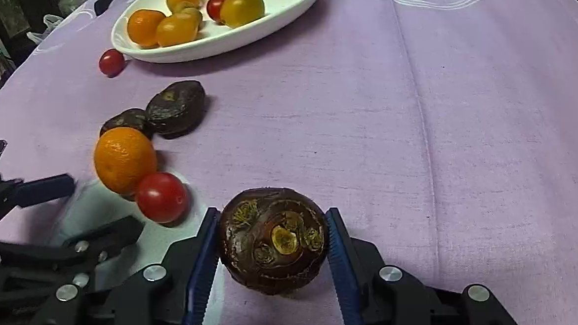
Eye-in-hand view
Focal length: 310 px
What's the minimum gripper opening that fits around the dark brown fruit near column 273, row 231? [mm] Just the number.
40
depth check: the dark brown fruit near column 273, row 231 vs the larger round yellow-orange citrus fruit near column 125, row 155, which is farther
larger round yellow-orange citrus fruit
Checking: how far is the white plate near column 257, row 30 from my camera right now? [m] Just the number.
0.233
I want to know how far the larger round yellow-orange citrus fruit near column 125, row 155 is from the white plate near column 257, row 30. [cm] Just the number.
14.0
